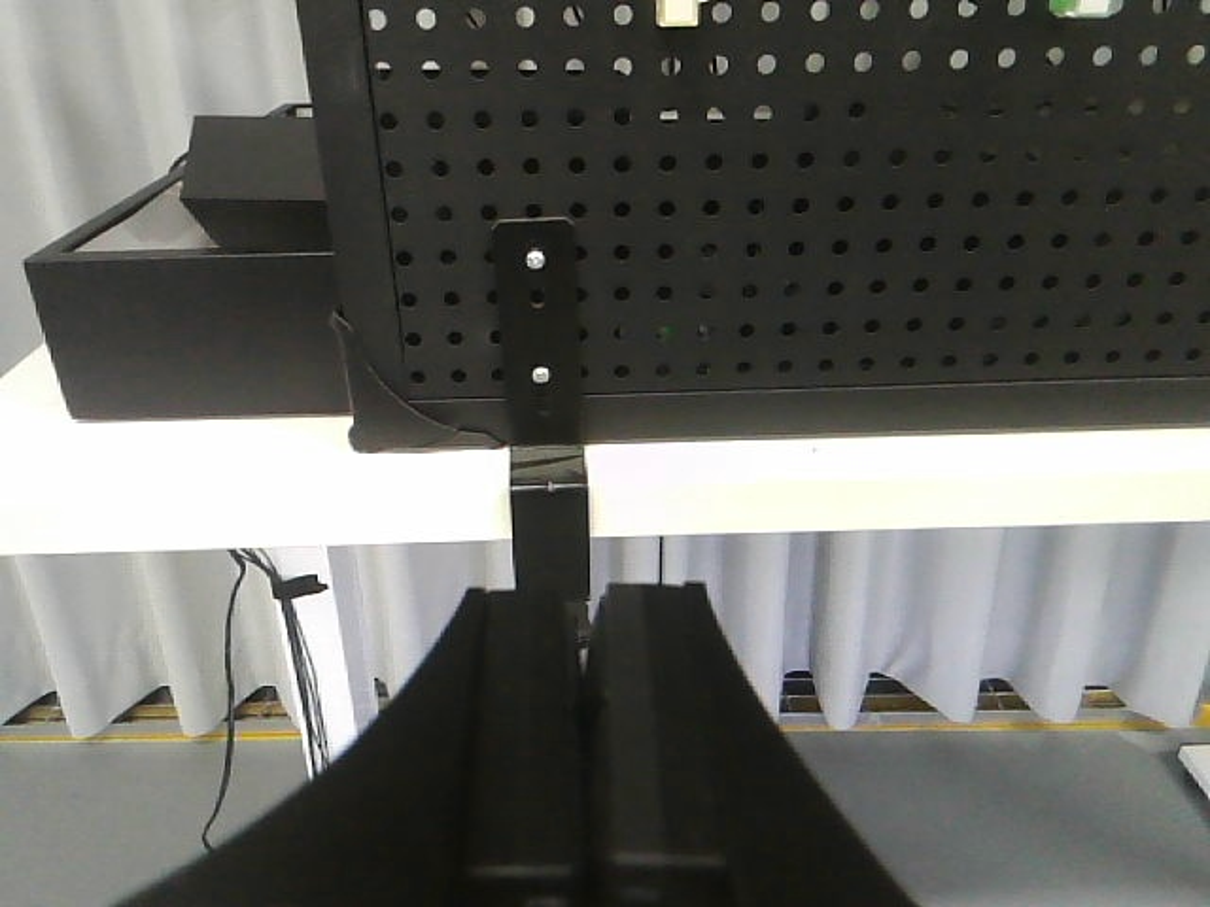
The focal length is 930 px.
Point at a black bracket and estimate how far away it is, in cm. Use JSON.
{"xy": [532, 250], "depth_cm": 33.5}
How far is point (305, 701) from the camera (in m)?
0.736
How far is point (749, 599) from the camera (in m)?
1.266
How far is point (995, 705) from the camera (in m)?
1.376
